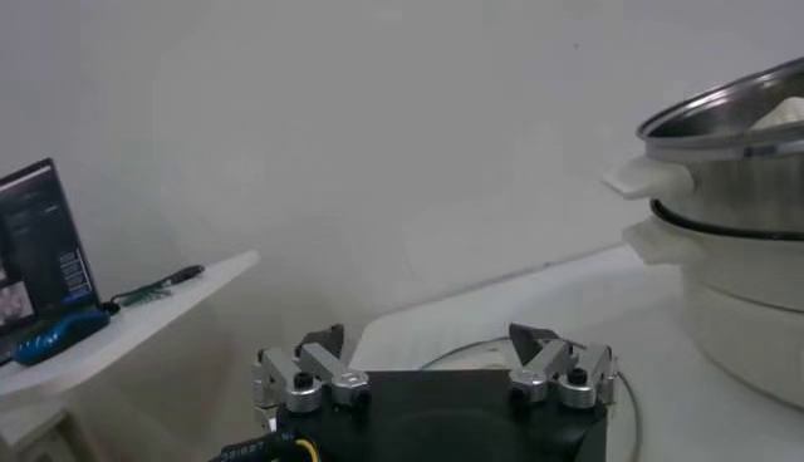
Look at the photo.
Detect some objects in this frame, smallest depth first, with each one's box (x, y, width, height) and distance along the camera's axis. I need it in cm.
white electric steamer pot: [606, 59, 198, 348]; 27.3 cm
blue computer mouse: [14, 309, 97, 56]; 46.9 cm
black laptop: [0, 159, 99, 205]; 67.2 cm

